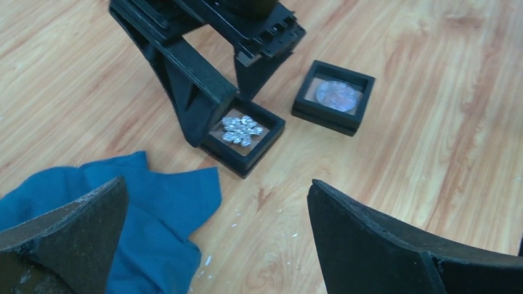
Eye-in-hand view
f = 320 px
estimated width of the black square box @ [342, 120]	6.8 cm
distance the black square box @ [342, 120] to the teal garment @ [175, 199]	18.2 cm
